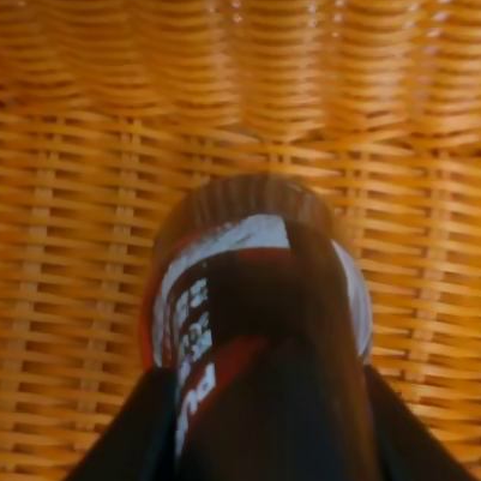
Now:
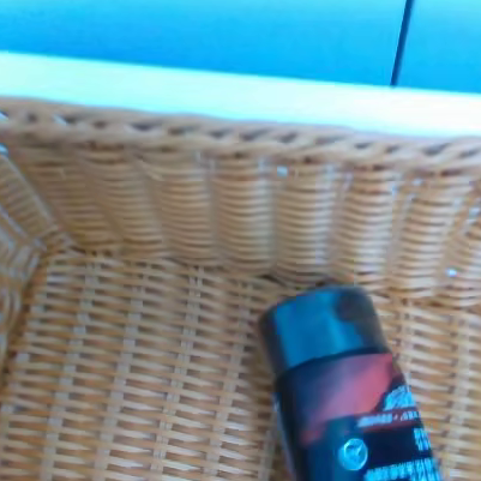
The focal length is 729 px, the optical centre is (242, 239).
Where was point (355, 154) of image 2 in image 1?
out of view
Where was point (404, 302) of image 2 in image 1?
[435, 154]
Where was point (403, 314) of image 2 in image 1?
[434, 172]
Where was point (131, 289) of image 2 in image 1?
[37, 155]
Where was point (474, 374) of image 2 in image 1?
out of view
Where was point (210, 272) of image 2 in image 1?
[151, 126]
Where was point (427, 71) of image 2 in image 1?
out of view
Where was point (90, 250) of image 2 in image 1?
out of view
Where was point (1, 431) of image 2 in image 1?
out of view
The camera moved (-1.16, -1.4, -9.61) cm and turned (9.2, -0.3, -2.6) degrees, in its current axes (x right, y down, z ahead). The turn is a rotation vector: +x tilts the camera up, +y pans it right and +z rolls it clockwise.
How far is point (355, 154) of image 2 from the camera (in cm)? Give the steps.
Match in image 1: out of view, so can't triangulate
Depth ≈ 24.0 cm
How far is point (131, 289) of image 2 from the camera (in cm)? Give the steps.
Match in image 1: (37, 155)
Lens distortion: small
Without the rotation = (37, 155) rotated by (-9.2, 0.3, 2.6) degrees = (44, 263)
Shift in x = 44 - 131 = -87 px
Pixels from centre = 44 - 242 = -198 px
Depth = (focal length × move right - pixels from centre × move ahead) / shift = (729 × (-1.16) - (-198) × (-9.61)) / (-87) = (-845.64 - 1902.78) / (-87) = -2748.42 / (-87) = 31.6 cm
